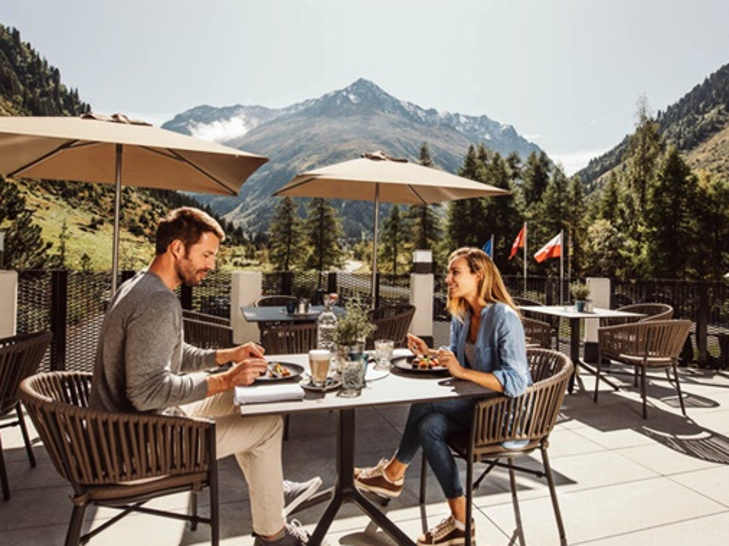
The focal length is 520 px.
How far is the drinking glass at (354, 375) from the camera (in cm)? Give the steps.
Endpoints: (353, 347), (350, 397)
True size ≈ 22.1 cm
Size in pixels = √((353 − 350)² + (397 − 347)²) = 50 px
Depth = focal length × true size ÷ size in pixels = 520 × 22.1 ÷ 50 = 229.8 cm
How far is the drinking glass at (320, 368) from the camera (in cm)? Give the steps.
Endpoints: (320, 349), (320, 387)
True size ≈ 17.2 cm
Size in pixels = 387 − 349 = 38 px
Depth = focal length × true size ÷ size in pixels = 520 × 17.2 ÷ 38 = 235.4 cm
